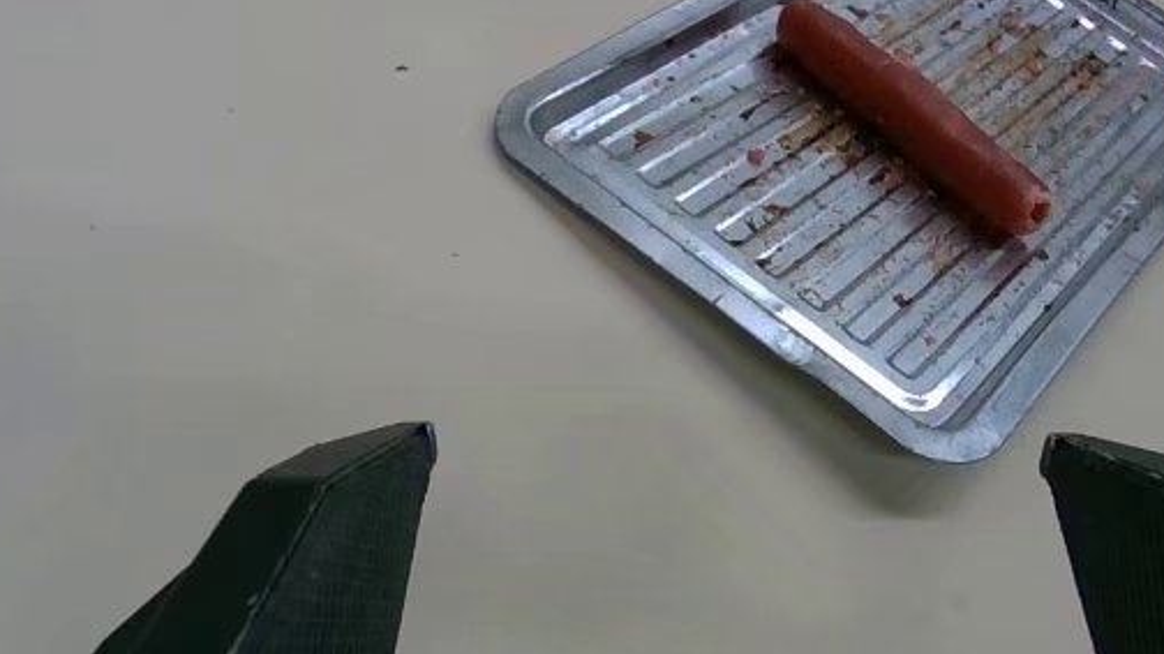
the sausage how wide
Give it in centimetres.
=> 1.9 cm
